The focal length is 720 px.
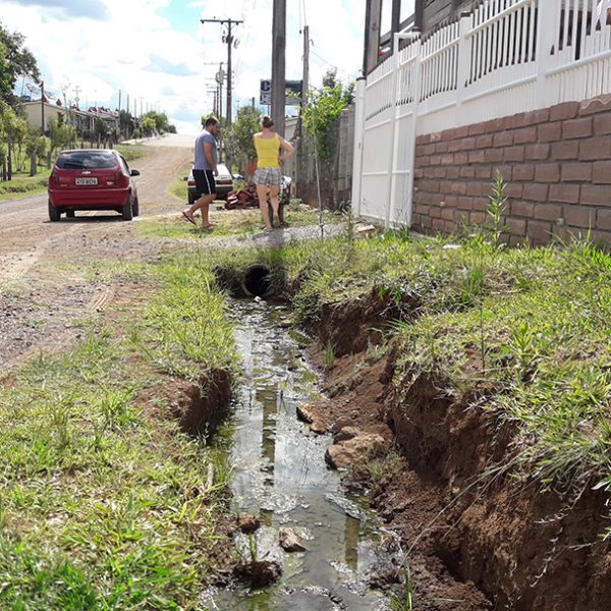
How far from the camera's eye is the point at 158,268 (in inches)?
319

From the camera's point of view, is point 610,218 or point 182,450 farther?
point 610,218

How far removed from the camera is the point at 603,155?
4.85 meters

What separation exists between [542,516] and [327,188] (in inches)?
541

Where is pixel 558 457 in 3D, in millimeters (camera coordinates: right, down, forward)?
(899, 541, 2572)

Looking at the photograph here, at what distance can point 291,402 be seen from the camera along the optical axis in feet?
17.0

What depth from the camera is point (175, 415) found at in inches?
157

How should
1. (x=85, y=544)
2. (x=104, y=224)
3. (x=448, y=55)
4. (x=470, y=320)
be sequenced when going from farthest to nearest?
(x=104, y=224)
(x=448, y=55)
(x=470, y=320)
(x=85, y=544)

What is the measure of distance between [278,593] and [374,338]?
2938 mm

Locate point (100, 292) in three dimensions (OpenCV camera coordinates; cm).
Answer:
(-189, -12, 667)

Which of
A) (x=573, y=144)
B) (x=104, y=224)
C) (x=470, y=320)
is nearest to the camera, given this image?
(x=470, y=320)

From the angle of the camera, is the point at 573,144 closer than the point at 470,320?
No

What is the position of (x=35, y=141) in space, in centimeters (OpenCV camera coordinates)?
(-1455, -885, 3897)

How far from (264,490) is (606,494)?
1.89 metres

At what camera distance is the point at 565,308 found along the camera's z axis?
3848 mm

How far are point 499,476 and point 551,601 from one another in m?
0.58

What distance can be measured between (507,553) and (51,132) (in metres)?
51.6

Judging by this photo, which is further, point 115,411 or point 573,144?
point 573,144

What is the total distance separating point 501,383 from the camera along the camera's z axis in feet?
10.7

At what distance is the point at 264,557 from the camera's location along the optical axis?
3041 mm

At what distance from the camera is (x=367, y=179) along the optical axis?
11.5m

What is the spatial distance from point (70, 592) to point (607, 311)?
275cm

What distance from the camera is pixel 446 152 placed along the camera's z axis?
309 inches
